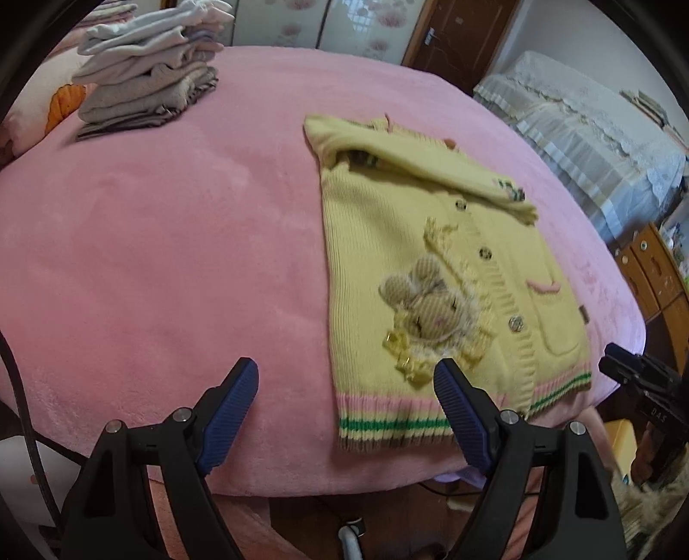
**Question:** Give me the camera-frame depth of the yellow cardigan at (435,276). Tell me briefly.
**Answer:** Roughly 6.5 inches.

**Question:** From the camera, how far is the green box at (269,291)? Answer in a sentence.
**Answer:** I'd need a view that shows the green box, and this one doesn't.

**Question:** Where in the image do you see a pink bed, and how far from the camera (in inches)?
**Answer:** (172,259), 6.1 inches

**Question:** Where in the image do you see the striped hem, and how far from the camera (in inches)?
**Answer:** (388,424), 5.1 inches

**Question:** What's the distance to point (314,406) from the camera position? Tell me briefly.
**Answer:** Close to 5.2 inches.

